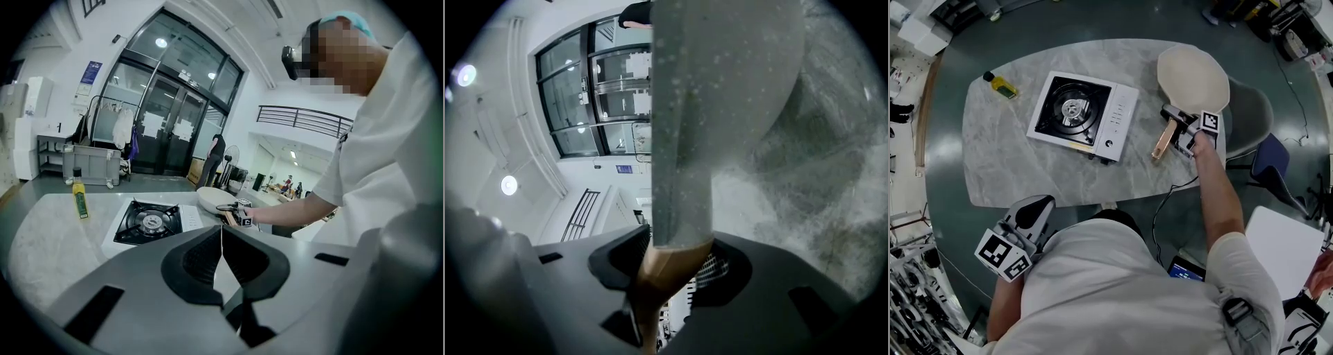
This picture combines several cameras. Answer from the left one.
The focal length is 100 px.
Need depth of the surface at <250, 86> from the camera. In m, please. Its depth is about 3.025 m.
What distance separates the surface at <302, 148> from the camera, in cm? 328.6 cm from the camera.
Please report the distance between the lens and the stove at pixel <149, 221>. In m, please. About 0.301 m.
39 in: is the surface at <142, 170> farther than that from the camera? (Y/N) Y
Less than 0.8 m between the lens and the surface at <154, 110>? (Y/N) N
